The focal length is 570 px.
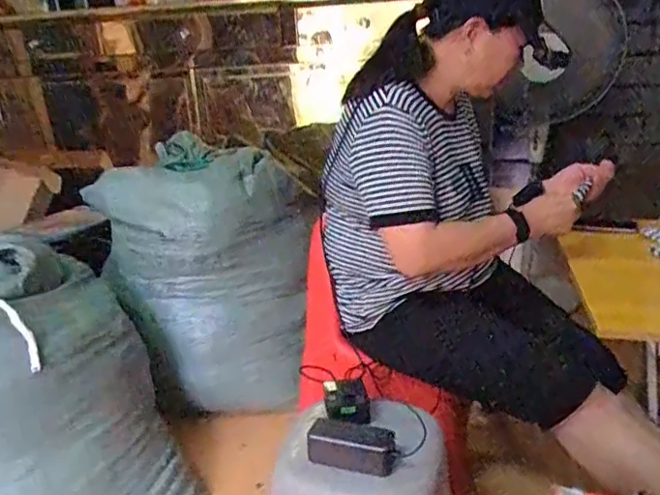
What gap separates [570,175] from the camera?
45.01 inches

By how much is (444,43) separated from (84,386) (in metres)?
0.930

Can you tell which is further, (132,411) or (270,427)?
(270,427)

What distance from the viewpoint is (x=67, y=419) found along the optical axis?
105.9 centimetres

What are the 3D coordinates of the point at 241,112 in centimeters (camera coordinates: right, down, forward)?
(-30.2, -46.0, 193.8)

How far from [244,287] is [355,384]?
571 mm

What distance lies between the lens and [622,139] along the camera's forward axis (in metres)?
2.551

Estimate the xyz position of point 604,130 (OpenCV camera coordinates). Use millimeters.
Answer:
(1211, -519, 2509)

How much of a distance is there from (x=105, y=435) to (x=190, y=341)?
1.444 ft

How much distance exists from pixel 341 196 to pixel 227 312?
534 mm

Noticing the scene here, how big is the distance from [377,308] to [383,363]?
113 millimetres

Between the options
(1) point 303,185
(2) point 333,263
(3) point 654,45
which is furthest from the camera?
(3) point 654,45

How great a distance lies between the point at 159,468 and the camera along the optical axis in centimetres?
118.0

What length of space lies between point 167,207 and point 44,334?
42.1 centimetres

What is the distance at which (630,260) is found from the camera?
110.9 cm

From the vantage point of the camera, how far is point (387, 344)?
114.9cm

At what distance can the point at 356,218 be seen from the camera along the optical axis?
1153mm

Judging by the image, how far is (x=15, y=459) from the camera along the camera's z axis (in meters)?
1.012

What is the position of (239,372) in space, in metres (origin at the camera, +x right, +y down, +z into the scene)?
(-0.247, 0.342, 1.552)

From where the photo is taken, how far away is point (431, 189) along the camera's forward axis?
3.516 ft

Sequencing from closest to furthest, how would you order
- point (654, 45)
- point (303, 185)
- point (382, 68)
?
point (382, 68)
point (303, 185)
point (654, 45)

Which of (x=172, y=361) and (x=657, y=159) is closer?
(x=172, y=361)

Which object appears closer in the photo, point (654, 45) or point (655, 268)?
point (655, 268)
